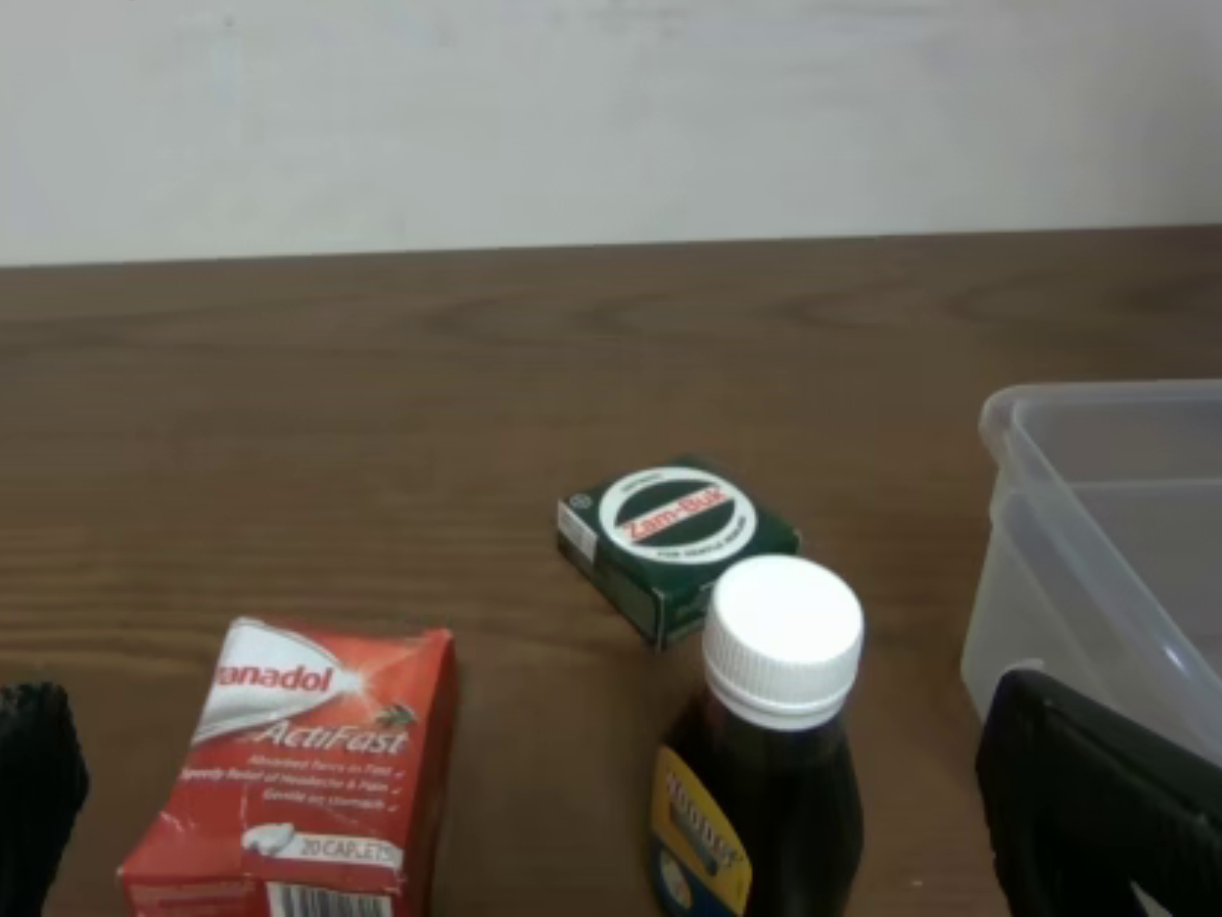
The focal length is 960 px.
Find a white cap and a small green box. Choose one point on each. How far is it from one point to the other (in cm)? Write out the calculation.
White cap: pixel (782, 639), depth ≈ 18.1 cm
Small green box: pixel (665, 524), depth ≈ 34.3 cm
Offset in the image plane ≈ 0.5 cm
Depth offset = 34.3 − 18.1 = 16.2 cm
Distance = √(offset in the image plane² + depth offset²) = √(0.5² + 16.2²) = 16.2 cm
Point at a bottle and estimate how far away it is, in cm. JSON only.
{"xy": [756, 818], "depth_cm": 19.8}
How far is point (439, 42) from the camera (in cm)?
56.5
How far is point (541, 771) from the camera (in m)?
0.29
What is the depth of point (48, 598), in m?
0.36
